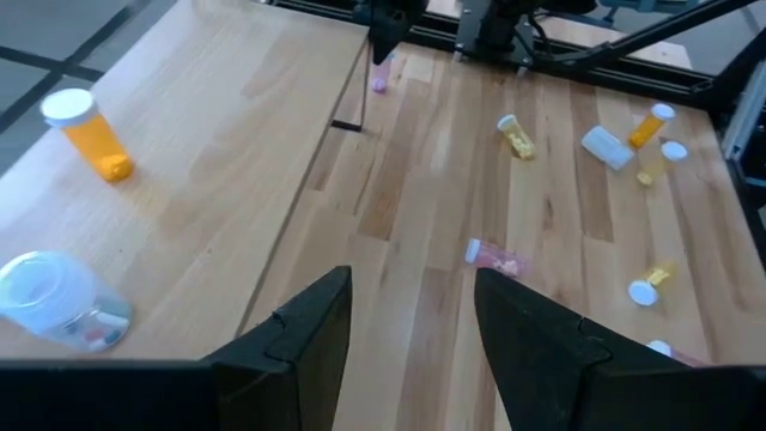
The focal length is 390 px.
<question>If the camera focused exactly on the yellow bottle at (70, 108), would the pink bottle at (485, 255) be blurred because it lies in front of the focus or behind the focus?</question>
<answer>behind the focus</answer>
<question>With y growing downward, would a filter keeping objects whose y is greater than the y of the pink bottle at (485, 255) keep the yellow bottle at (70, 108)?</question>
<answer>no</answer>
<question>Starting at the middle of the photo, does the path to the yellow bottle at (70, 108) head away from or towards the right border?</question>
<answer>away from</answer>
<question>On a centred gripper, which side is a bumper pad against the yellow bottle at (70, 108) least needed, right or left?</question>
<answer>right</answer>
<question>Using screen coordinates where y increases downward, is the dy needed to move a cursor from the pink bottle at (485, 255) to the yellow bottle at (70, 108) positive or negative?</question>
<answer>negative</answer>
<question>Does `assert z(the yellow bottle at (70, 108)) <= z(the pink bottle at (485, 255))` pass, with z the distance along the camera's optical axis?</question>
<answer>yes</answer>
